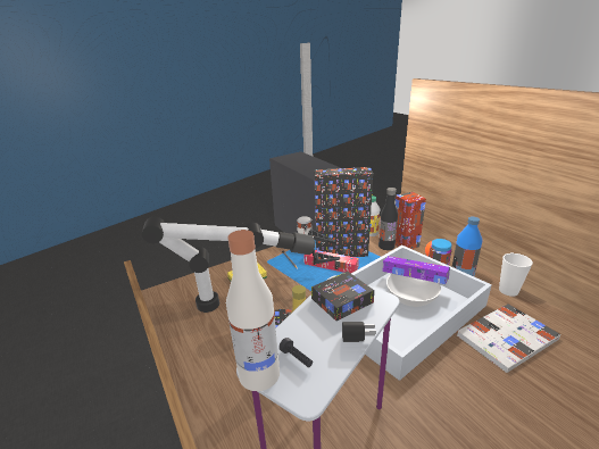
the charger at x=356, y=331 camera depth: 56 cm
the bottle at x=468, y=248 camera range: 110 cm
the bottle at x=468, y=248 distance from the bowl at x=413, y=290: 20 cm
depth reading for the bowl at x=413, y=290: 113 cm
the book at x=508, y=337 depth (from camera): 93 cm
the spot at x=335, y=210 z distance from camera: 123 cm
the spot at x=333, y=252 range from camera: 131 cm
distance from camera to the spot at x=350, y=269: 122 cm
